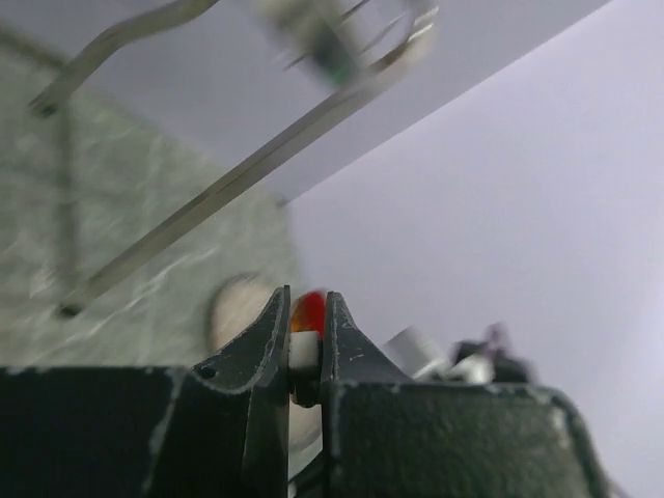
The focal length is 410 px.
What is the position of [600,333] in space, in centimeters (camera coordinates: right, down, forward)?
(42.0, 12.8, 62.6)

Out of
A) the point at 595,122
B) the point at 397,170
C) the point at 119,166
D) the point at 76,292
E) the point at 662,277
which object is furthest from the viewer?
the point at 397,170

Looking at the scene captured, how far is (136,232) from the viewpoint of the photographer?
0.521 metres

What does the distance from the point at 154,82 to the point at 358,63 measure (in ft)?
1.562

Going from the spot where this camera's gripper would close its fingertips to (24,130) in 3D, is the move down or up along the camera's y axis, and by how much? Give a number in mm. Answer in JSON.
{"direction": "up", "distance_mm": 154}

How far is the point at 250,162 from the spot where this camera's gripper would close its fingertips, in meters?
0.192

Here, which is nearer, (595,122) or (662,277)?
(662,277)

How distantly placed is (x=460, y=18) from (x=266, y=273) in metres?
0.543

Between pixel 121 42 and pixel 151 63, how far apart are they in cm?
16.0

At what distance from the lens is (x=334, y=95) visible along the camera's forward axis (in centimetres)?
27.3

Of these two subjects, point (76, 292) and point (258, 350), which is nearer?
point (258, 350)

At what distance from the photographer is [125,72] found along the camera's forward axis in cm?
57.8

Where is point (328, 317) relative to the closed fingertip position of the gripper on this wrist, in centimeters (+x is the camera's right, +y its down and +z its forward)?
(0.5, 0.1, -3.5)

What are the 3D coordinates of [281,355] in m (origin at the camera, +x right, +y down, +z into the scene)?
(-0.011, 0.023, 0.089)

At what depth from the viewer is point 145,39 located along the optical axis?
547 mm

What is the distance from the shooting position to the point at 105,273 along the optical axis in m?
0.365

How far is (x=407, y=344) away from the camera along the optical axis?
30.0 cm

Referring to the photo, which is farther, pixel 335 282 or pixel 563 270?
pixel 335 282

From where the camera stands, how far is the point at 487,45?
28.59 inches

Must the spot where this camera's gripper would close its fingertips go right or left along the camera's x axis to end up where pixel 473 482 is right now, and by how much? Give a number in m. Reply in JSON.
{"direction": "right", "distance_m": 0.016}

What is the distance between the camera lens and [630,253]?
62.9cm

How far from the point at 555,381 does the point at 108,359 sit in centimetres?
63.6

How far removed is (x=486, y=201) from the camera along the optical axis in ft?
2.472

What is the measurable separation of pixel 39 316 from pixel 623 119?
2.836 feet

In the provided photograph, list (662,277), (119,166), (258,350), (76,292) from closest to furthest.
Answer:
(258,350)
(76,292)
(119,166)
(662,277)

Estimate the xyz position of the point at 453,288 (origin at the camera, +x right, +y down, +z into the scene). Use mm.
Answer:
(227, 69, 749)

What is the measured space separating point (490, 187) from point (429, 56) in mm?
259
